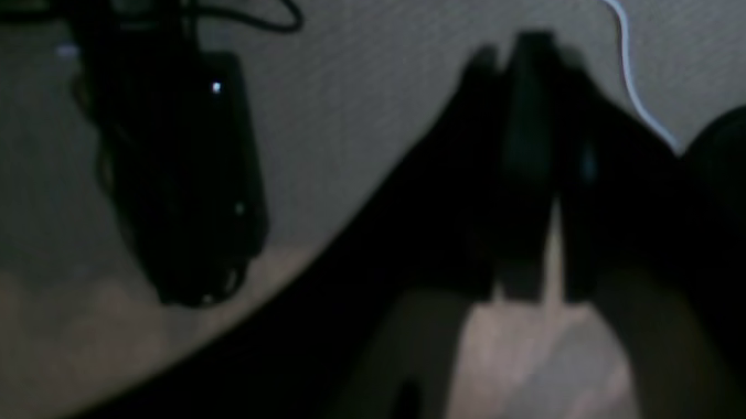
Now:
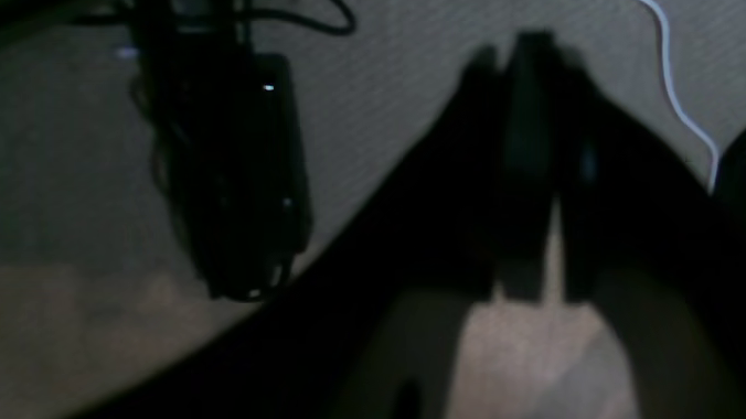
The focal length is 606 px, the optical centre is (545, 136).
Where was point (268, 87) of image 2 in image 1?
[216, 86]
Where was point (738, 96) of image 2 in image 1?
[699, 93]
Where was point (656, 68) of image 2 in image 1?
[616, 66]
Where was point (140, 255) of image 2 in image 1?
[88, 259]
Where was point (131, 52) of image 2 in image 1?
[72, 50]
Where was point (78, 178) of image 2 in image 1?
[21, 180]
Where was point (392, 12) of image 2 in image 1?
[346, 9]
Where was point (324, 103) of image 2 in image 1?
[278, 102]
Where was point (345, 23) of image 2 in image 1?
[293, 21]
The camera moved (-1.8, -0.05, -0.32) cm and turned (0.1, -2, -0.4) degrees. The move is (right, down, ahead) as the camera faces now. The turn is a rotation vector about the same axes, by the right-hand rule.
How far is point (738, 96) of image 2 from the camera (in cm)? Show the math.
In image 1: (699, 93)
Lens distortion: small
Corrected for the turn = (699, 93) rotated by (-0.1, 2, 0.4) degrees = (722, 95)
Parallax in x = 722 - 738 = -16 px
Pixels from centre = 722 - 545 = 177 px
Depth = (focal length * move right - pixels from centre * move ahead) / parallax = (606 * (-1.8) - 177 * (-0.32)) / (-16) = (-1090.8 - (-56.64)) / (-16) = -1034.16 / (-16) = 64.6 cm
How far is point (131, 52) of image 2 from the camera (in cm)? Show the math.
In image 1: (72, 50)
Lens distortion: small
Corrected for the turn = (72, 50) rotated by (-0.1, 2, 0.4) degrees = (106, 50)
Parallax in x = 106 - 131 = -25 px
Pixels from centre = 106 - 545 = -439 px
Depth = (focal length * move right - pixels from centre * move ahead) / parallax = (606 * (-1.8) - (-439) * (-0.32)) / (-25) = (-1090.8 - 140.48) / (-25) = -1231.28 / (-25) = 49.3 cm
